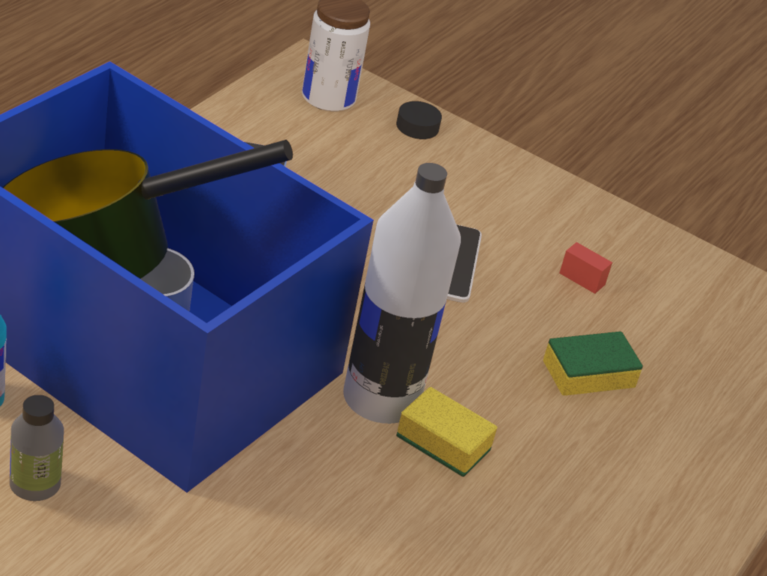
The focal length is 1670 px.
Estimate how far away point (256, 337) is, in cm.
165.0
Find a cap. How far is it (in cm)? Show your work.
Pixel: (419, 120)
Opposite edges: (398, 116), (440, 124)
Size in the image = sqrt((440 - 398)^2 + (124 - 116)^2) = 43 px
True size: about 5.8 cm
Distance from the camera = focal length * true size / size in the image = 1670 * 5.8 / 43 = 225.3 cm
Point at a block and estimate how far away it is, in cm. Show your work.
Pixel: (586, 268)
Opposite edges: (564, 255), (606, 279)
Size in the image = sqrt((606 - 564)^2 + (279 - 255)^2) = 48 px
True size: about 5.9 cm
Distance from the camera = focal length * true size / size in the image = 1670 * 5.9 / 48 = 205.3 cm
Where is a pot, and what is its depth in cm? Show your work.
Pixel: (134, 213)
Opposite edges: (147, 163), (152, 269)
Size in the image = sqrt((152 - 147)^2 + (269 - 163)^2) = 106 px
True size: about 11.8 cm
Distance from the camera = focal length * true size / size in the image = 1670 * 11.8 / 106 = 185.9 cm
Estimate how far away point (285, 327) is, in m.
1.694
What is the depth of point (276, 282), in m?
1.634
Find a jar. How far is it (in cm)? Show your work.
Pixel: (335, 54)
Opposite edges: (308, 49), (363, 58)
Size in the image = sqrt((363 - 308)^2 + (58 - 49)^2) = 56 px
True size: about 7.4 cm
Distance from the camera = focal length * true size / size in the image = 1670 * 7.4 / 56 = 220.7 cm
